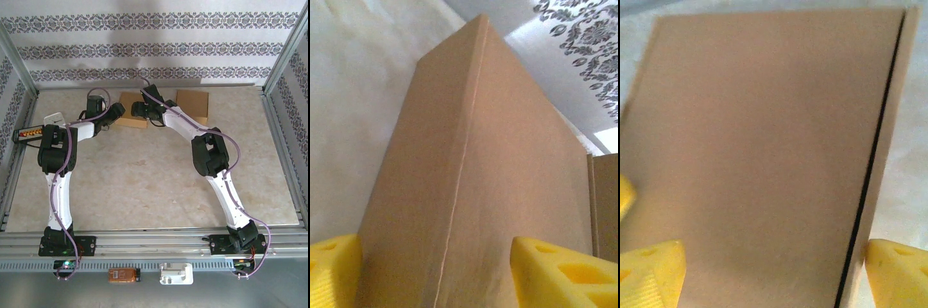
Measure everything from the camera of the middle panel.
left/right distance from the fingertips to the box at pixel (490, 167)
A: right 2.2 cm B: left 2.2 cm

A

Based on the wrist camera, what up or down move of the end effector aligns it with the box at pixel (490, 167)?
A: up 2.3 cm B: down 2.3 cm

A

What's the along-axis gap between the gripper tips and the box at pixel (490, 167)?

2.1 cm

